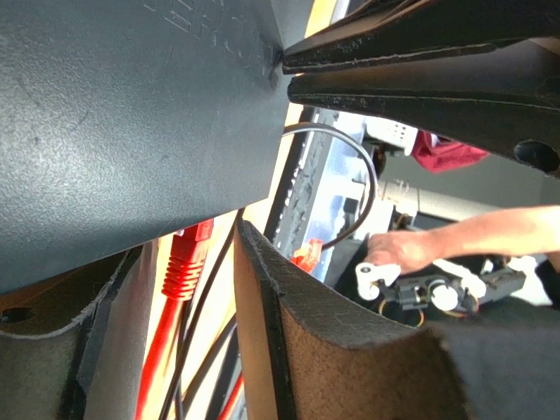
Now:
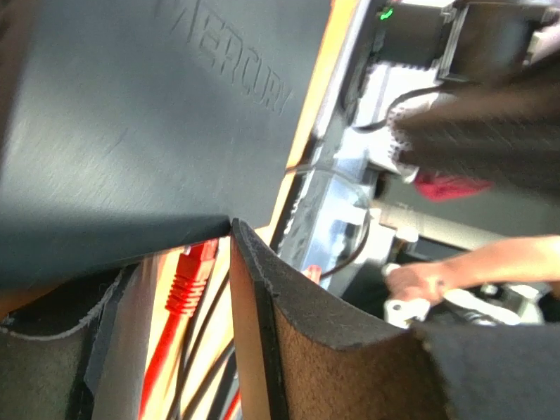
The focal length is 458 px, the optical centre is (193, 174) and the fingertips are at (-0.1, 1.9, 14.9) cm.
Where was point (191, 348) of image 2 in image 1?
[188, 328]
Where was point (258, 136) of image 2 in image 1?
[249, 104]
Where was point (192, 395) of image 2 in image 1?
[193, 376]
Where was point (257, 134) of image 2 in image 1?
[247, 103]
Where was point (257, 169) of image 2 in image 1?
[250, 140]
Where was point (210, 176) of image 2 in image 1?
[195, 152]
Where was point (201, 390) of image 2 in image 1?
[202, 371]
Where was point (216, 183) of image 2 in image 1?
[203, 159]
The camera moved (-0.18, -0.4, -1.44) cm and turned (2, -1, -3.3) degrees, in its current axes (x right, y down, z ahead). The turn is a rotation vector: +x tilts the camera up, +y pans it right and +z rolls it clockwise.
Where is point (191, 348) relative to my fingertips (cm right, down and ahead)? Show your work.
Match in image 1: (188, 328)
Lens distortion: small
Without the rotation = (188, 328) rotated by (-2, 1, 3.3) degrees = (187, 346)
Shift in x = 187 - 191 = -4 px, too small to triangulate
Depth ≈ 22.1 cm
Right of the camera = (x - centre x) · depth / focal length = (191 - 193) · 22.1 / 458 = -0.1 cm
Down from the camera = (y - centre y) · depth / focal length = (348 - 174) · 22.1 / 458 = 8.4 cm
Offset = (right, down, depth) - fingertips = (-0.1, 8.4, 22.1) - (-0.1, 1.9, 14.9) = (0.0, 6.5, 7.2) cm
Would closing now pinch that exact spot? no
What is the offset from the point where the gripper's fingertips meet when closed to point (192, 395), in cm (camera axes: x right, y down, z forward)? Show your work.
Match in image 1: (193, 376)
Lens distortion: small
Without the rotation = (193, 376) rotated by (-2, 1, 3.3) degrees = (189, 395)
Shift in x = 189 - 192 = -3 px, too small to triangulate
Depth ≈ 25.8 cm
Right of the camera ≈ -0.1 cm
Down from the camera ≈ 12.6 cm
Offset = (right, down, depth) - fingertips = (-0.1, 12.6, 25.8) - (-0.1, 1.9, 14.9) = (0.0, 10.7, 10.9) cm
Would closing now pinch that exact spot? no
